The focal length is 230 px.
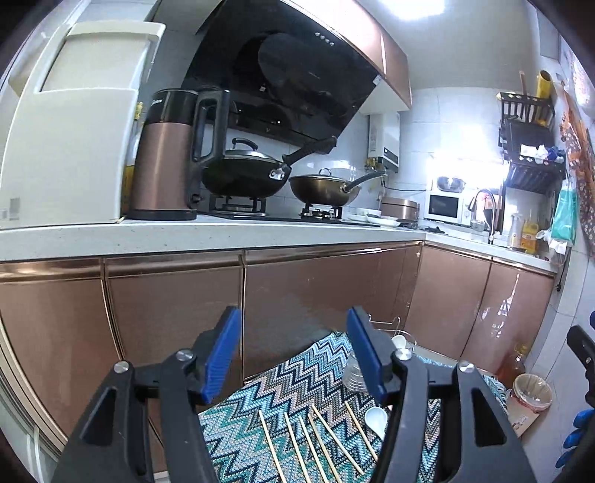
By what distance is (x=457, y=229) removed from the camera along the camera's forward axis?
4.718 ft

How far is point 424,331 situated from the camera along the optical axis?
1.199 m

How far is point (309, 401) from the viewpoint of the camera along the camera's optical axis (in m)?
0.401

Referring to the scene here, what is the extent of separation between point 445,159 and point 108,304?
212.5 cm

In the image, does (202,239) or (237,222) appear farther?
(237,222)

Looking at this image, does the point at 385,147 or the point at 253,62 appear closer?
the point at 253,62

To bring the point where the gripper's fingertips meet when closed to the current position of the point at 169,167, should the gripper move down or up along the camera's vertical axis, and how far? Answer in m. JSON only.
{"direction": "up", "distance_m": 0.181}

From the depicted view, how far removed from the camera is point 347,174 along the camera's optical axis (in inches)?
58.68

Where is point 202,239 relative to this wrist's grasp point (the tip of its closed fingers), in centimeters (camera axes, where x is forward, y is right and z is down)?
(22.7, -15.2, -5.3)

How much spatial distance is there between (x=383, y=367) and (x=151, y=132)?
1.512ft

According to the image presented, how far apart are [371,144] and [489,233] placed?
1.118 metres

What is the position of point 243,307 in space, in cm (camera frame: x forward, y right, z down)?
(44.9, -10.4, 11.8)

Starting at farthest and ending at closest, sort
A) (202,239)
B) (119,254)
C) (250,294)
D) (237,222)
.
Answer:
(250,294)
(237,222)
(202,239)
(119,254)

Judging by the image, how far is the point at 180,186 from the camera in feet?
1.201

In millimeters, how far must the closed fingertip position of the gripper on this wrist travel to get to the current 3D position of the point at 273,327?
419

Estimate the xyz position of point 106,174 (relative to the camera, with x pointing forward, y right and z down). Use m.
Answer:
(0.245, -0.286, -0.114)

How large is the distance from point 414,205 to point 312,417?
5.315 ft

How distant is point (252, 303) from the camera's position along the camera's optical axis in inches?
18.28

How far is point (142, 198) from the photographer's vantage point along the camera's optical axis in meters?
0.333

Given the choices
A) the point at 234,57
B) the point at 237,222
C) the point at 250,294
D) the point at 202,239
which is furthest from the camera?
the point at 234,57

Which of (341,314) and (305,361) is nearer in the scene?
(305,361)

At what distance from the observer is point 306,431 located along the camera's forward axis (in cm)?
30.7

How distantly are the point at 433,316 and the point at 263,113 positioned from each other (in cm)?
143.0

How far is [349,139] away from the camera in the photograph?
1438 mm

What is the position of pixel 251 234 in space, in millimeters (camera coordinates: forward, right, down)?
(421, -80, -29)

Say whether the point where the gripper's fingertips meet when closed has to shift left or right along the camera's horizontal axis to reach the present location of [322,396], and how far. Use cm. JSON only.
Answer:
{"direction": "right", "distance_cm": 6.2}

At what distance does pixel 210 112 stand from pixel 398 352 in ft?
1.565
